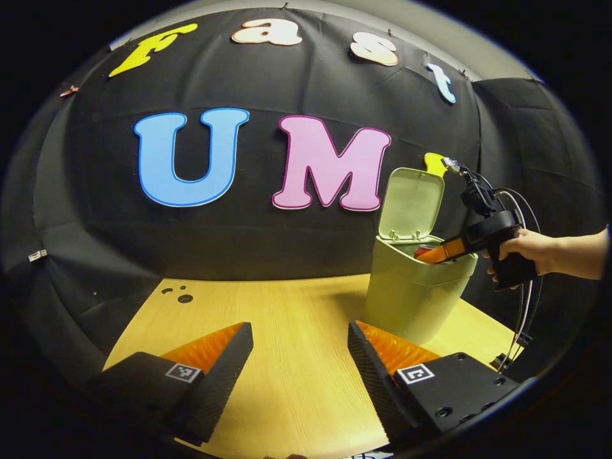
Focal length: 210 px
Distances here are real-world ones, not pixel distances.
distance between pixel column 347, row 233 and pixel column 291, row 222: 20 centimetres
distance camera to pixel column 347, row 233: 68 centimetres
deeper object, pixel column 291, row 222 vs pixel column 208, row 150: Pixel column 291, row 222
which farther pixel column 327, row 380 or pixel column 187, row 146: Pixel column 187, row 146
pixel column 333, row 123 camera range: 52 centimetres
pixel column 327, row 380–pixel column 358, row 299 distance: 36 centimetres
